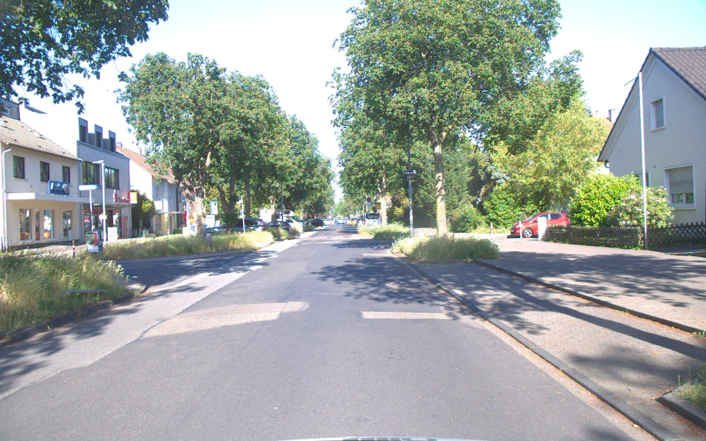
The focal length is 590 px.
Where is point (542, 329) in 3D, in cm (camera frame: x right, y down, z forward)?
(252, 147, 813)

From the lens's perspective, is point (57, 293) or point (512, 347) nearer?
point (512, 347)

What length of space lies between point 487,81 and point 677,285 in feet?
34.9

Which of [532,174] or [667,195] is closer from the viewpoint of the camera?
[667,195]

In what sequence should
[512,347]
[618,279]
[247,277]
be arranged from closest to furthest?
[512,347] → [618,279] → [247,277]

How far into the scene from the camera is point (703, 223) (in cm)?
1846

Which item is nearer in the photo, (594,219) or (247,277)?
(247,277)

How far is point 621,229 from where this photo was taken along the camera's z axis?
19964 mm

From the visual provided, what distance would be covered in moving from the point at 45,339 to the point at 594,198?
20.0 meters

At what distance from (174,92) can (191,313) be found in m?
21.7

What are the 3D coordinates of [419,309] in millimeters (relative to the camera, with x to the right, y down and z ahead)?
(1041, 1521, 10273)

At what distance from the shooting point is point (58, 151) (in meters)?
43.1

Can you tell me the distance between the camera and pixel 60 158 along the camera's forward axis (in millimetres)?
42569

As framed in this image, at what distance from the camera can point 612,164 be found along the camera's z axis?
2669 cm

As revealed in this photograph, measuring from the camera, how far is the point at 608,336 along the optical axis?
738cm

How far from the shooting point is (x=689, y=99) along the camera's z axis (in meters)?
20.7

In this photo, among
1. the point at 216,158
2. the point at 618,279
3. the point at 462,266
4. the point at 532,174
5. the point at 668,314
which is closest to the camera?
the point at 668,314

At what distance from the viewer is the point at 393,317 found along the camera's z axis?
9.39m

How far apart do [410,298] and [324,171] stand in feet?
195

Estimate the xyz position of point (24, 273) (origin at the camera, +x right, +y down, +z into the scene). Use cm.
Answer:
(-657, 106, 1168)

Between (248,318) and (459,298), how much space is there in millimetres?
4348

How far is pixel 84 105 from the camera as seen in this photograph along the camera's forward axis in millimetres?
13737

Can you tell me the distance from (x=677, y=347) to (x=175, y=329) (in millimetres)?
6557
